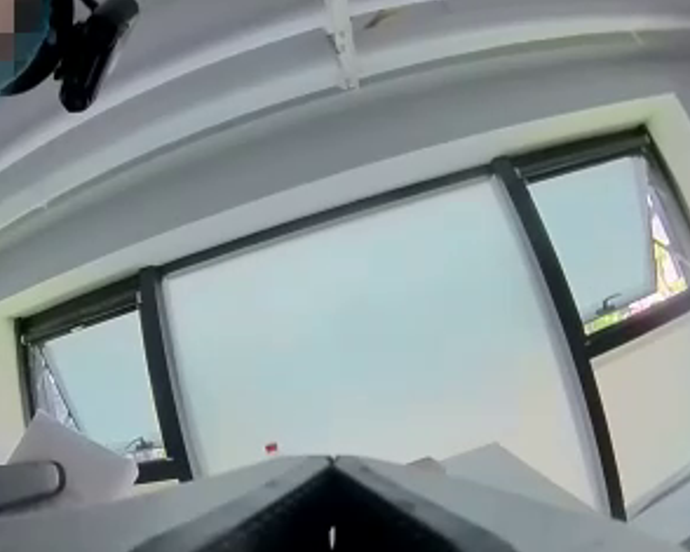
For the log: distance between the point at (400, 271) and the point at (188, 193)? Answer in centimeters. 90.8 cm
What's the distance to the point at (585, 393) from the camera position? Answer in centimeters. 122.2 cm
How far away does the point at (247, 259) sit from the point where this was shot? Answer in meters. 1.561 m
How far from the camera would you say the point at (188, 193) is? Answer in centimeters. 126.5 cm
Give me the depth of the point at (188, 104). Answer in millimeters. 973 mm
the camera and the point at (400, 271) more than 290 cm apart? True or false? false
